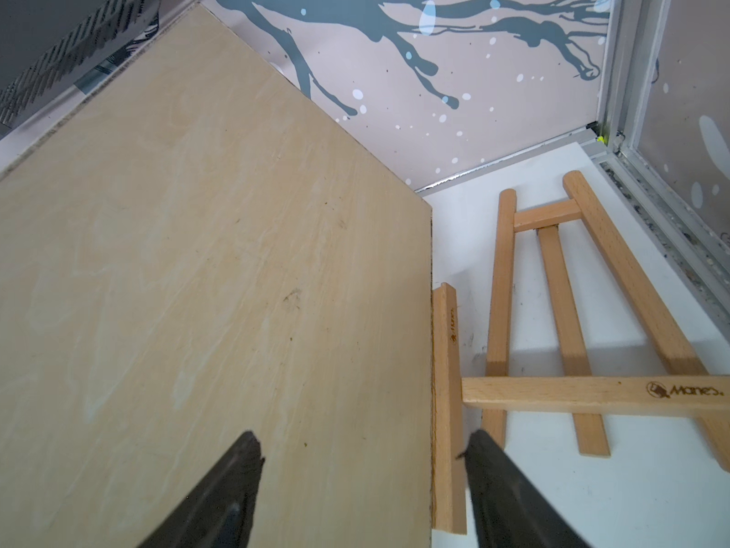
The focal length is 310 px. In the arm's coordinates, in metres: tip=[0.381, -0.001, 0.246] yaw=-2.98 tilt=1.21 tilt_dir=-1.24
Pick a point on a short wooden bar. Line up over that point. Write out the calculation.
Short wooden bar: pixel (447, 380)
Where the gripper would land: (477, 515)
Gap right in the picture: about 0.002 m
Gap up in the picture: about 0.084 m
Picture right, in the arm's axes = (cos(yaw), sin(yaw)) = (cos(-2.98), sin(-2.98)) = (-0.987, -0.161)
Picture up, in the arm's axes = (-sin(yaw), cos(yaw)) = (0.161, -0.987)
Move = gap right * picture right + gap up * picture up = 0.002 * (-0.987, -0.161) + 0.084 * (0.161, -0.987) = (0.012, -0.083) m
New position = tip + move = (0.381, -0.001) + (0.012, -0.083) = (0.393, -0.084) m
Distance to move = sqrt(0.012^2 + (-0.083)^2) = 0.084 m
Lined up to begin with (within 0.02 m)? 0.084 >= 0.02, so no
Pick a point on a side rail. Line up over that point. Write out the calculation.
Side rail: pixel (686, 247)
Where the gripper would land: (477, 515)
Gap right in the picture: about 0.256 m
Gap up in the picture: about 0.203 m
Picture right, in the arm's axes = (cos(yaw), sin(yaw)) = (cos(-2.98), sin(-2.98)) = (-0.987, -0.161)
Picture up, in the arm's axes = (-sin(yaw), cos(yaw)) = (0.161, -0.987)
Move = gap right * picture right + gap up * picture up = 0.256 * (-0.987, -0.161) + 0.203 * (0.161, -0.987) = (-0.220, -0.242) m
New position = tip + move = (0.381, -0.001) + (-0.220, -0.242) = (0.161, -0.243) m
Distance to move = sqrt((-0.220)^2 + (-0.242)^2) = 0.327 m
Lined up to begin with (within 0.02 m)? 0.327 >= 0.02, so no
